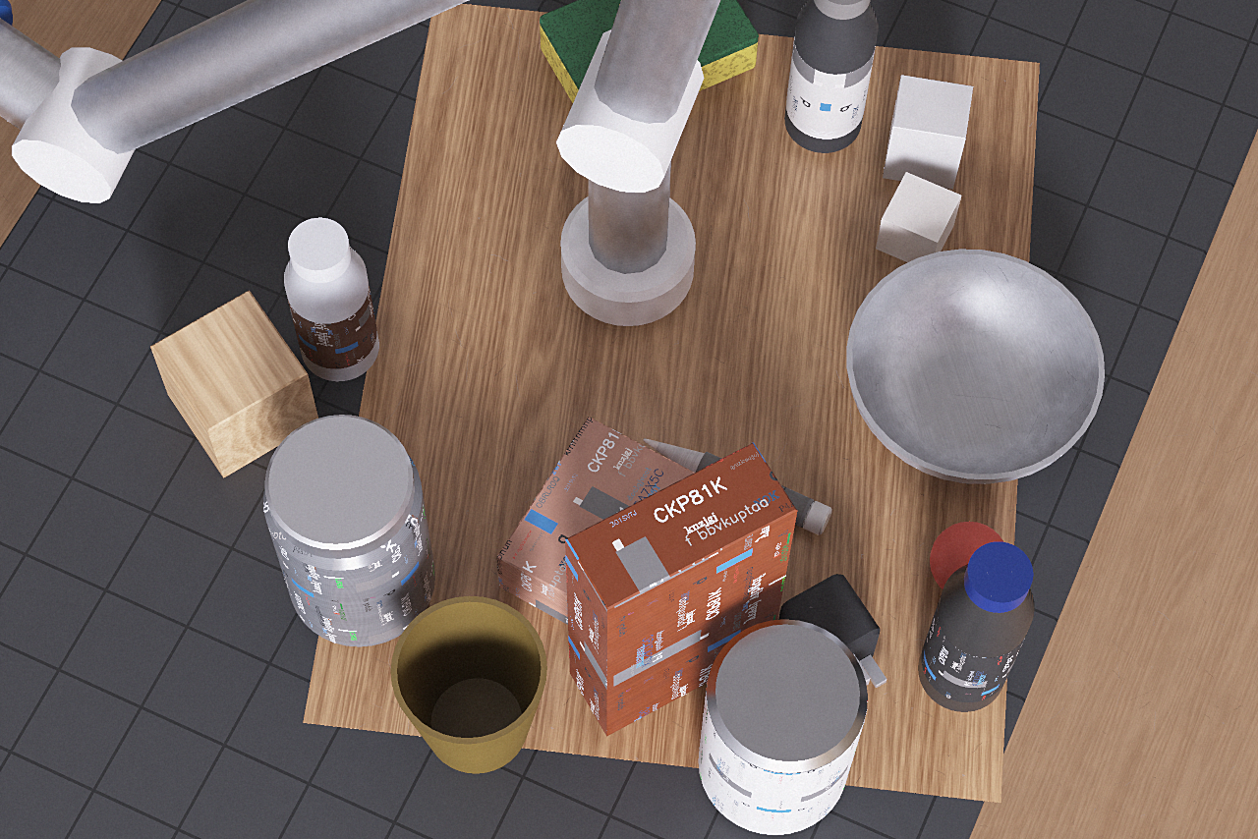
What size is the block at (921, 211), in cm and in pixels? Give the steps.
Physical size ≈ 4.5 cm
Edge pixels: (901, 259), (934, 184)
Size in the image = √((934 − 901)² + (259 − 184)²) = 82 px
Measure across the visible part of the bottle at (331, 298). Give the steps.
Physical size ≈ 4.1 cm
Edge pixels: (290, 307), (370, 291)
Size in the image = √((370 − 290)² + (307 − 291)²) = 82 px
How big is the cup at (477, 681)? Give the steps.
Physical size ≈ 7.8 cm
Edge pixels: (424, 611), (523, 742)
Size in the image = √((523 − 424)² + (742 − 611)²) = 164 px
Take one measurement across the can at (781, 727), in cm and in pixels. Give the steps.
Physical size ≈ 7.1 cm
Edge pixels: (704, 708), (856, 746)
Size in the image = √((856 − 704)² + (746 − 708)²) = 157 px
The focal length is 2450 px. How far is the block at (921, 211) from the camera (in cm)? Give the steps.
Distance = focal length × physical size / size in the image = 2450 × 4.5 / 82 = 134.5 cm
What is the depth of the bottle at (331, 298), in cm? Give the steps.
Distance = focal length × physical size / size in the image = 2450 × 4.1 / 82 = 122.5 cm
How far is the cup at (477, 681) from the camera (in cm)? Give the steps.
Distance = focal length × physical size / size in the image = 2450 × 7.8 / 164 = 116.5 cm
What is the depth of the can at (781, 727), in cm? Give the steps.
Distance = focal length × physical size / size in the image = 2450 × 7.1 / 157 = 110.8 cm
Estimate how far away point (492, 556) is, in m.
1.264
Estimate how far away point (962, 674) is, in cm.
118.3
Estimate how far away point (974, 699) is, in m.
1.212
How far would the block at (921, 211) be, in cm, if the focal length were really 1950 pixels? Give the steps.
Distance = focal length × physical size / size in the image = 1950 × 4.5 / 82 = 107.0 cm
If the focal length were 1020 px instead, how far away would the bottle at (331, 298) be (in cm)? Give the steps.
Distance = focal length × physical size / size in the image = 1020 × 4.1 / 82 = 51.0 cm
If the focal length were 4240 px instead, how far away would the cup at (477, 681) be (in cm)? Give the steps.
Distance = focal length × physical size / size in the image = 4240 × 7.8 / 164 = 201.7 cm
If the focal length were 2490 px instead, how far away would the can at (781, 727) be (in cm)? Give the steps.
Distance = focal length × physical size / size in the image = 2490 × 7.1 / 157 = 112.6 cm
